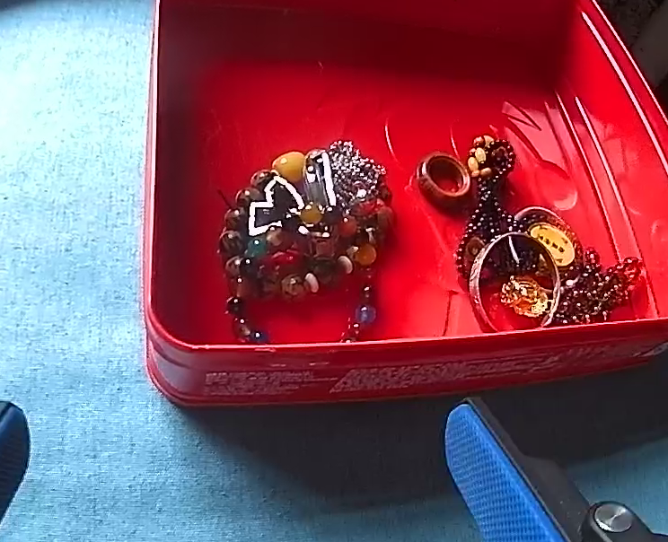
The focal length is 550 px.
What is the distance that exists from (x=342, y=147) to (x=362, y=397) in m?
0.111

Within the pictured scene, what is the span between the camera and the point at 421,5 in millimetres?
310

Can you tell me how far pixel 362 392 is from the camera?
19.3cm

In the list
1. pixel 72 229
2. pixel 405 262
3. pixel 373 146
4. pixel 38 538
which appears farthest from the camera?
pixel 373 146

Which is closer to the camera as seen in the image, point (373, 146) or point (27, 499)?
point (27, 499)

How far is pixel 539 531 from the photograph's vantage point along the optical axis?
0.076m

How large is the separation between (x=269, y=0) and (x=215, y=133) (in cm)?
10.1

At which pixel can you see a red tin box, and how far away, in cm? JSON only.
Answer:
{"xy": [426, 367], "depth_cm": 17.5}

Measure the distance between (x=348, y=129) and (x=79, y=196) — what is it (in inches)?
5.30

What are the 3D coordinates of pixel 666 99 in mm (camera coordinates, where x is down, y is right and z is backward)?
(-385, 807, -1089)

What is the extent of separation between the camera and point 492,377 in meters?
0.204

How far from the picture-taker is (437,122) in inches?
11.42

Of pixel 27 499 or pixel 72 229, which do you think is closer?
pixel 27 499

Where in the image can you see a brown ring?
[444,180]

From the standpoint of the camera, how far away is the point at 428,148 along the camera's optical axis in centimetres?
28.0

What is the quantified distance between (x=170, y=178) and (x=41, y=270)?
6.9 centimetres

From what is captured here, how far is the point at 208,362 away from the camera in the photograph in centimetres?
14.4

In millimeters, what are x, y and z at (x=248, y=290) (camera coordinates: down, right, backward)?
(8, -33, -213)

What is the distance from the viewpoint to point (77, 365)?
0.617 feet

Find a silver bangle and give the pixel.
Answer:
(514, 277)
